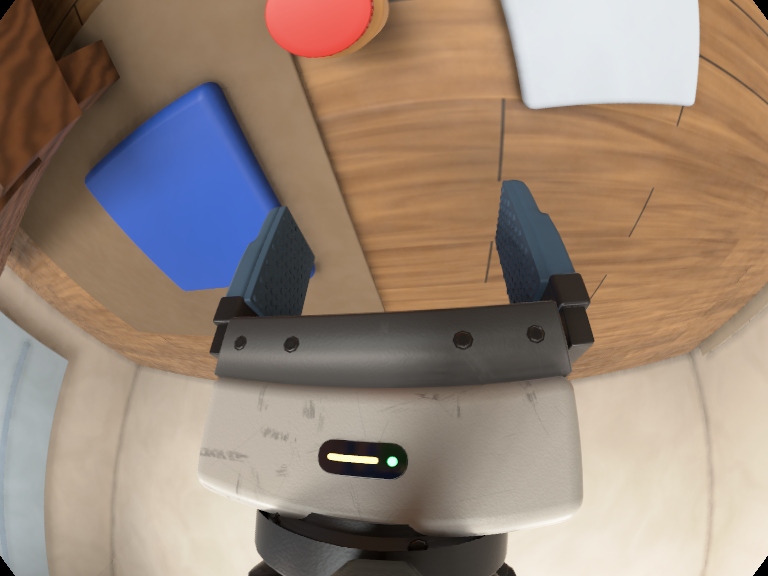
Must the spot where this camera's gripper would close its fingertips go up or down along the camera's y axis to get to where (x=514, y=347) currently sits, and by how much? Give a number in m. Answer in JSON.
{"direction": "down", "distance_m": 0.044}

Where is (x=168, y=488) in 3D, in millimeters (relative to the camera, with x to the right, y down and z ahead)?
(-1540, 1433, 1226)

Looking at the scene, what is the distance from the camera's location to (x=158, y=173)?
311mm

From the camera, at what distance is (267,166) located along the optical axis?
1.174ft

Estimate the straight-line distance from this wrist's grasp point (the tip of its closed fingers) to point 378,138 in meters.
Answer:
0.26

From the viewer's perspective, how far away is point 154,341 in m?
1.15

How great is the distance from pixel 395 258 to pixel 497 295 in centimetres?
26.6

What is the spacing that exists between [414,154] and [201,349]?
1.28 m

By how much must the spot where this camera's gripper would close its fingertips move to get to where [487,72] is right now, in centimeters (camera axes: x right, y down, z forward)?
(11.4, -21.7, 11.6)

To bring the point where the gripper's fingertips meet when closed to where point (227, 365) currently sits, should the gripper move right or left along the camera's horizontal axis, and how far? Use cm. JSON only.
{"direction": "left", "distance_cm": 5.0}

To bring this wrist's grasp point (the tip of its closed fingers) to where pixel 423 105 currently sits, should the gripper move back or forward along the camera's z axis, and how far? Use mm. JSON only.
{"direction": "forward", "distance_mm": 162}

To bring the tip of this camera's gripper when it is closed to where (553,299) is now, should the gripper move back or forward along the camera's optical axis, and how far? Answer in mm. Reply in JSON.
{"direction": "back", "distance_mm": 57}

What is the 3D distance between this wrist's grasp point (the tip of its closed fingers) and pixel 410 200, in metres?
0.31

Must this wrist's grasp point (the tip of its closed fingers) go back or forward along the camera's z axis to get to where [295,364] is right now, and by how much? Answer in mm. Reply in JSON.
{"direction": "back", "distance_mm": 61}

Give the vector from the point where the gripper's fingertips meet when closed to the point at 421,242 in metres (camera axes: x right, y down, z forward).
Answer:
(0.061, -0.050, 0.365)

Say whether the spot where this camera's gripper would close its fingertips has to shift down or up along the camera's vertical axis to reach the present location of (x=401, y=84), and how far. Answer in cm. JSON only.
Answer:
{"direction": "up", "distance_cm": 20.6}

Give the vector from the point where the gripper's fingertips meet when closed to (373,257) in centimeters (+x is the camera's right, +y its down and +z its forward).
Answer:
(-2.6, -2.7, 40.6)

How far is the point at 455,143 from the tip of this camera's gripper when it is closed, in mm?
272

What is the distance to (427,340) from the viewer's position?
0.06m

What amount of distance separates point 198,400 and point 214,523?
0.89 m
